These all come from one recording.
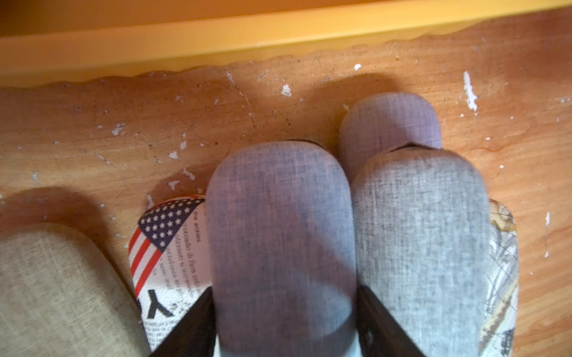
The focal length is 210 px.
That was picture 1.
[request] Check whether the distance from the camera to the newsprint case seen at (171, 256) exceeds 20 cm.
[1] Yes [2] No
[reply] 2
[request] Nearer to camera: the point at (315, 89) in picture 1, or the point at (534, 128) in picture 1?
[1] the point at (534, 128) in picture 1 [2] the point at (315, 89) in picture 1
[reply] 2
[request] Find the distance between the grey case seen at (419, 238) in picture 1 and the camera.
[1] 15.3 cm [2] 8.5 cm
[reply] 2
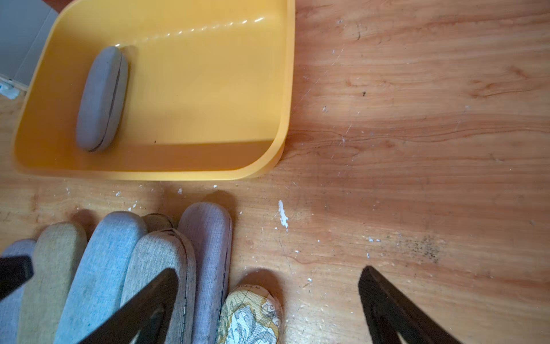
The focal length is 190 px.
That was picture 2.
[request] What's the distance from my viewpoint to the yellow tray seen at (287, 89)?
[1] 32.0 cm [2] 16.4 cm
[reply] 2
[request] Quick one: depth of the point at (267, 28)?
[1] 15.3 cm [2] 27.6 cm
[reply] 2
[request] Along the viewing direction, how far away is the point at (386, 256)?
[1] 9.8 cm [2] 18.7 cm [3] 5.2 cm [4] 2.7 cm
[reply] 2
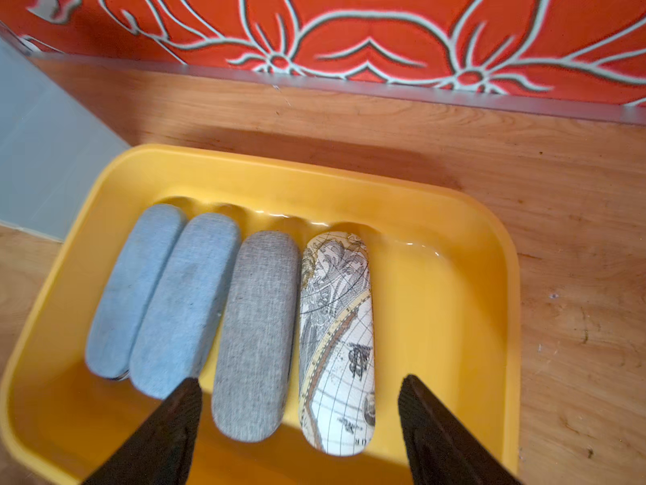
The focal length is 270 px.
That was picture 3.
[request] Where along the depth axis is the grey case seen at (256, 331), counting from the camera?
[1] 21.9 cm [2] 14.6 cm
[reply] 1
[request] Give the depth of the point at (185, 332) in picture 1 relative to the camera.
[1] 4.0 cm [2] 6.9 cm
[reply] 2
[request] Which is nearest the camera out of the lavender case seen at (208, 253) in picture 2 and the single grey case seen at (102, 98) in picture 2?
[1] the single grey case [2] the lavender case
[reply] 2
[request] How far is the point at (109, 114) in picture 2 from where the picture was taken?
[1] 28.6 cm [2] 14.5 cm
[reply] 1
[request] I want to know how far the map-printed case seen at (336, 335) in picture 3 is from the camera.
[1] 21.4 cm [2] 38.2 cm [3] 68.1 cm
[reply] 1
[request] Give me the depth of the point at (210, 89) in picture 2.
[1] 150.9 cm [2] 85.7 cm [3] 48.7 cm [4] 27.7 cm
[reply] 4
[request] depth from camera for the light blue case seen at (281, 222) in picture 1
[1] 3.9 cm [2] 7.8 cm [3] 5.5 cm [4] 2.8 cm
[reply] 2
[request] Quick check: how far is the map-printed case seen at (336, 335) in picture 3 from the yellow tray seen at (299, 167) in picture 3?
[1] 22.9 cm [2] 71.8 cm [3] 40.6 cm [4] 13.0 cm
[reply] 4
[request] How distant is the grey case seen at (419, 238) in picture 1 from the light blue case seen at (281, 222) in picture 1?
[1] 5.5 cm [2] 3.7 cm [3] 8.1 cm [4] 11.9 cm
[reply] 1
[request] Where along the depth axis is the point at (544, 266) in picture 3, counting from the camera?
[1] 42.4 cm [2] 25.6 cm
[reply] 2
